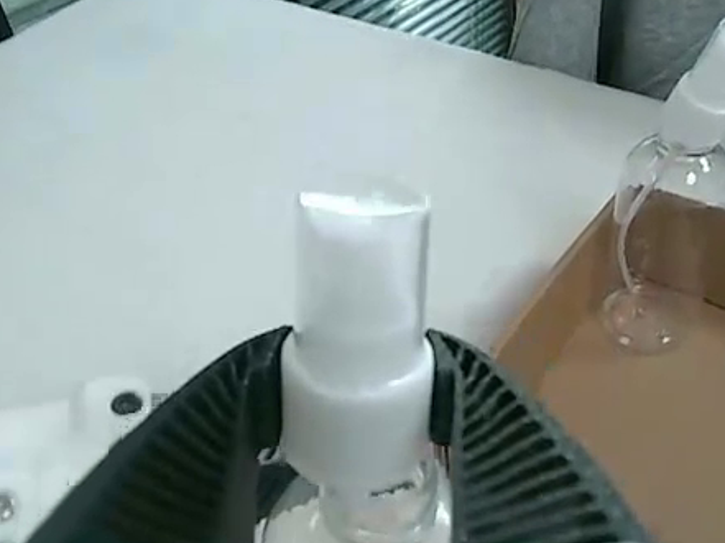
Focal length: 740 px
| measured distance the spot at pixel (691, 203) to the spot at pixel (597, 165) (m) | 0.193 |
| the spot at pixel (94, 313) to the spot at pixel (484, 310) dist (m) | 0.204 |
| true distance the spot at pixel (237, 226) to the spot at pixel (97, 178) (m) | 0.120 |
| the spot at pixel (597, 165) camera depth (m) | 0.477 |
